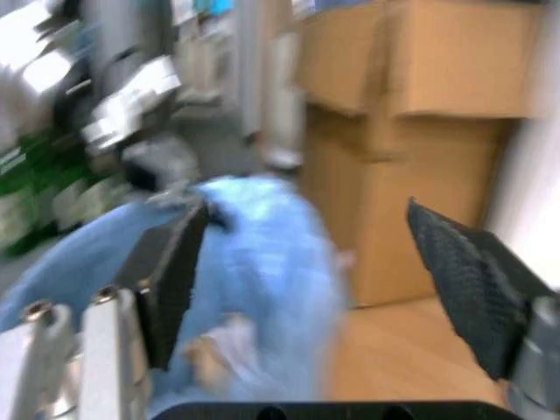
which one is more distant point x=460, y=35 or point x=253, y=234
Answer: point x=460, y=35
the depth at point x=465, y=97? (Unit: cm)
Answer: The depth is 59.5 centimetres.
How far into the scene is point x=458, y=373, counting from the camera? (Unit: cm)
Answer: Point x=458, y=373 sits about 61.2 centimetres away.
